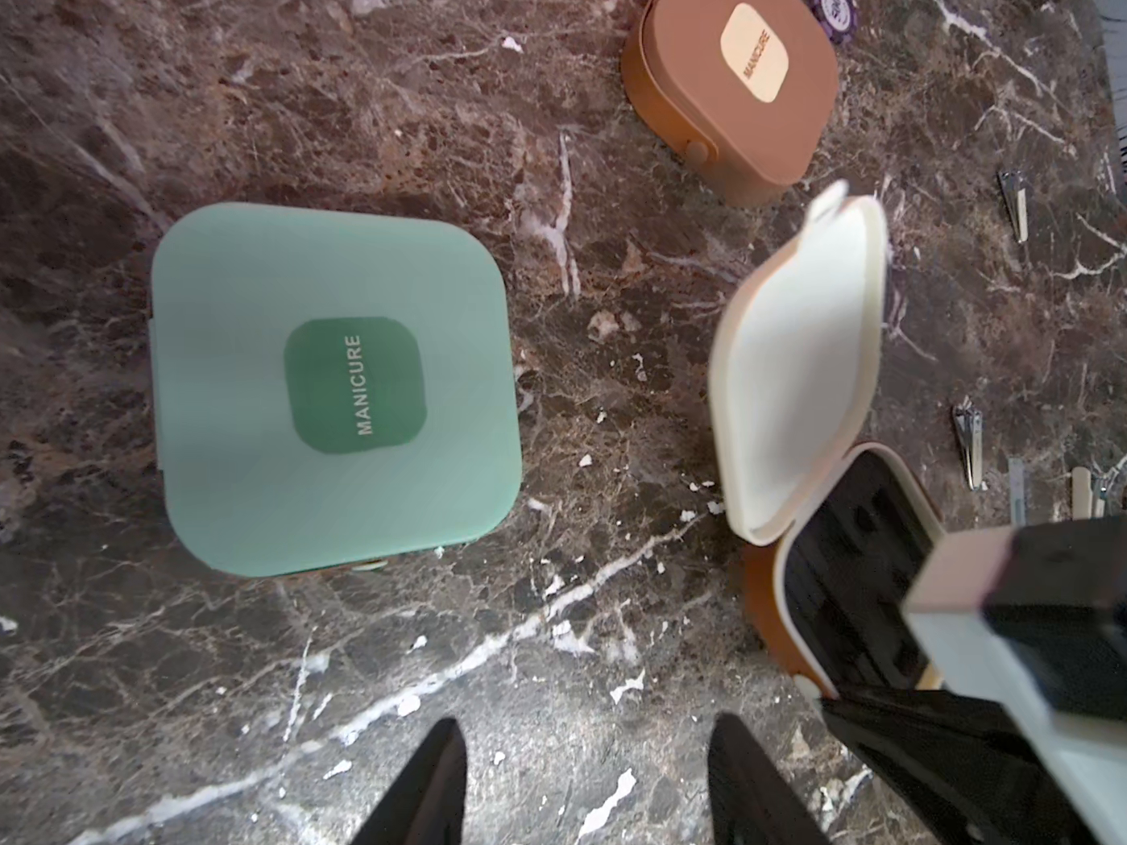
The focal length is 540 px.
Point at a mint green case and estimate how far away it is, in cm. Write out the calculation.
Position in the image: (333, 387)
Endpoints: (317, 210), (349, 561)
Apparent span = √((349 - 317)² + (561 - 210)²) = 352 px
Actual span ≈ 10.5 cm
Distance from the camera = focal length · actual span / apparent span = 540 · 10.5 / 352 = 16.1 cm
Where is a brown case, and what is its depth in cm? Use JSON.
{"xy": [735, 76], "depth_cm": 26.3}
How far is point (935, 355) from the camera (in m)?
0.364
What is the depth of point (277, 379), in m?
0.164
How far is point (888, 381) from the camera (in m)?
0.338
